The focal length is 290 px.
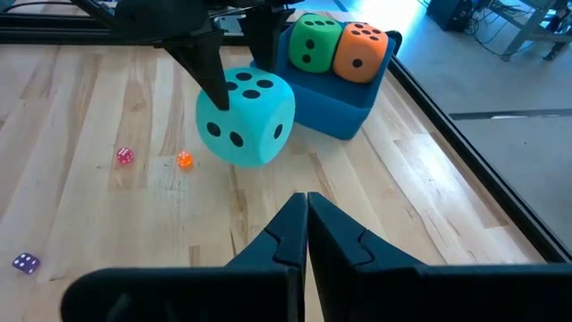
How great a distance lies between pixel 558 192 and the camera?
1.730 m

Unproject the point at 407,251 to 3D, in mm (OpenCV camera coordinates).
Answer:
(138, 104, 327)

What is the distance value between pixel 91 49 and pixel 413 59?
2.691 meters

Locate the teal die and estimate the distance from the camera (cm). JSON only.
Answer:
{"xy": [245, 116], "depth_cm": 26.9}

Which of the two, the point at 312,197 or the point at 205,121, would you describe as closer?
the point at 312,197

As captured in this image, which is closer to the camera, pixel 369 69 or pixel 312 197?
pixel 312 197

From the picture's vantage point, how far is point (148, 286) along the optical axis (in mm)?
33

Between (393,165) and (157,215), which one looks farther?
(393,165)

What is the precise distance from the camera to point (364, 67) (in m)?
0.509

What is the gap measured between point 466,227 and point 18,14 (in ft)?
2.581

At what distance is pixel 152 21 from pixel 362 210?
29.0 centimetres

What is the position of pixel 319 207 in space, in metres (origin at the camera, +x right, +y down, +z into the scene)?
(0.011, 0.015, 0.091)

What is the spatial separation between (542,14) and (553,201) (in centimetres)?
223.4

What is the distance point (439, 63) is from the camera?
2641 millimetres

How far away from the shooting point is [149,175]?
348 mm

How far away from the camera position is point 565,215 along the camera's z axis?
5.296 feet

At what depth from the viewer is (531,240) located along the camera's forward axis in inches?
14.11

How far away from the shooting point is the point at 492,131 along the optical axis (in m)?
2.066
